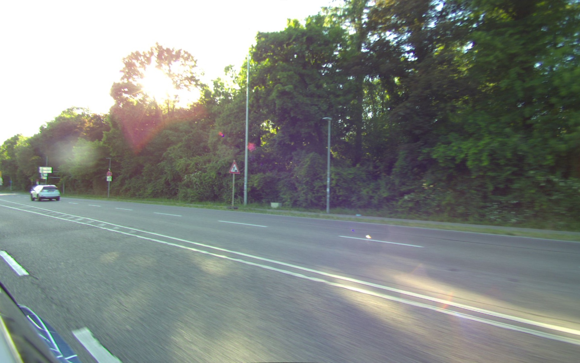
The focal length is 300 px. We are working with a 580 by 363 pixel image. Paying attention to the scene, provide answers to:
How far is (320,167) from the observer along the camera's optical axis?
19198 millimetres

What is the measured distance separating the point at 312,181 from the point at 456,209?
8316 mm

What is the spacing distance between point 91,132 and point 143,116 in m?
24.0

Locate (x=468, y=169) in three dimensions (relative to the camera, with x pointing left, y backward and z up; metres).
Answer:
(-9.30, -15.31, 0.54)

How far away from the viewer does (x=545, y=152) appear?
1164cm

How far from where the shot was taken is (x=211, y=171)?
1117 inches

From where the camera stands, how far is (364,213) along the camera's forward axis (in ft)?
53.1

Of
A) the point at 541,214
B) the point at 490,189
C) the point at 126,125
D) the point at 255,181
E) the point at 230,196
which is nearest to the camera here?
the point at 541,214

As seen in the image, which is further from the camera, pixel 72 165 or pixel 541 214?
pixel 72 165

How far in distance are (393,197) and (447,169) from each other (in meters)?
3.18

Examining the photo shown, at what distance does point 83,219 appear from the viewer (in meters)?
14.5

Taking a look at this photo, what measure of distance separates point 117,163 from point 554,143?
46862mm

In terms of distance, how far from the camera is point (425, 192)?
14812mm

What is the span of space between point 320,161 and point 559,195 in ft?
37.1

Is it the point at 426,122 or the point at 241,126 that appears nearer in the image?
the point at 426,122

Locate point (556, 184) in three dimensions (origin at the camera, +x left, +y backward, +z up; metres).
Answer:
(-10.41, -11.57, -0.17)

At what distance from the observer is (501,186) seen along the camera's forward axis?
12.5 meters

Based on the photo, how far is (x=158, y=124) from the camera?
125ft

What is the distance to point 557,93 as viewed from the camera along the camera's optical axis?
13.3 m

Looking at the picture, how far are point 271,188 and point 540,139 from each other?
618 inches

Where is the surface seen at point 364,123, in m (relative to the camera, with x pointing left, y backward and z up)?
(-8.07, -30.81, 5.67)

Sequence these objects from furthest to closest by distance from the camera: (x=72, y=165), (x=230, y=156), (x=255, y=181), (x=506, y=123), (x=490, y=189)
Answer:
1. (x=72, y=165)
2. (x=230, y=156)
3. (x=255, y=181)
4. (x=506, y=123)
5. (x=490, y=189)
